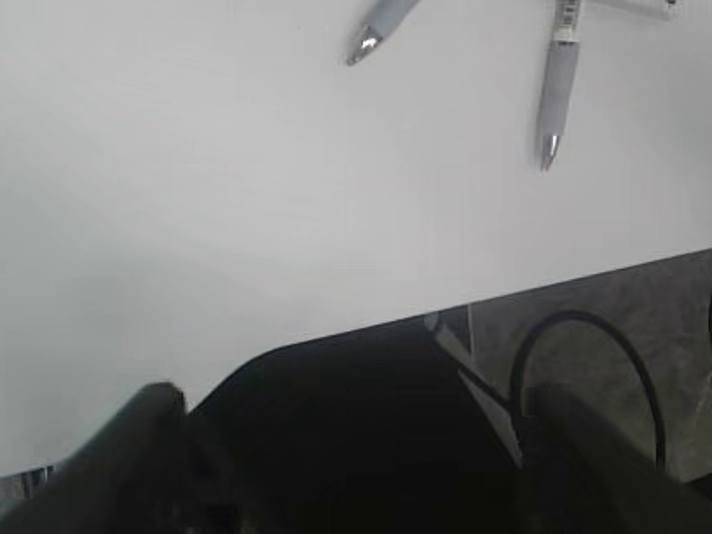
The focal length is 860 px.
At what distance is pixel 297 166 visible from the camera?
1.118ft

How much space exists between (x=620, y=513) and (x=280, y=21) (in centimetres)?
27.4

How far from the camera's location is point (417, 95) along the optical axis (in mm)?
356

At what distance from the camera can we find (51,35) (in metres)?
0.296

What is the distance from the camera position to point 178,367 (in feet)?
1.110

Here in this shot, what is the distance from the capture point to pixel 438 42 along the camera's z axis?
354mm

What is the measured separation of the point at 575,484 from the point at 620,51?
330 mm

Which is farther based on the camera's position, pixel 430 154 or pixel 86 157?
pixel 430 154

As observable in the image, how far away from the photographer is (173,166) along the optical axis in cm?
32.2

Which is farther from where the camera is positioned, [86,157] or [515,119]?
[515,119]

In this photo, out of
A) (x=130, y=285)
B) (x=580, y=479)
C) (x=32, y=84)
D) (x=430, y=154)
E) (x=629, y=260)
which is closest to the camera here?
(x=580, y=479)

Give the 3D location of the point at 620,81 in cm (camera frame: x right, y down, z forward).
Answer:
(12.1, -8.6, 39.4)

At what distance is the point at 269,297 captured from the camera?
34.7cm

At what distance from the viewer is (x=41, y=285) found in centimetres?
31.2

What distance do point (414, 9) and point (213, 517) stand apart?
0.531 meters

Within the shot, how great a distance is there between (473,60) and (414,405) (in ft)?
1.376

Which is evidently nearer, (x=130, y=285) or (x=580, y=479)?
(x=580, y=479)

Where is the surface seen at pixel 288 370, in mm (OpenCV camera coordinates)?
(-53, 82, 686)

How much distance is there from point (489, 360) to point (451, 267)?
1.057m

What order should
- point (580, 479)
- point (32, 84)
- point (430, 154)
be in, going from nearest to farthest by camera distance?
point (580, 479)
point (32, 84)
point (430, 154)

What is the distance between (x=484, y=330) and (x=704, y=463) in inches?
23.30

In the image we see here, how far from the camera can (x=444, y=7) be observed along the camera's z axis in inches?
13.88

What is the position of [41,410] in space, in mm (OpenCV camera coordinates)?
(-117, 53, 321)
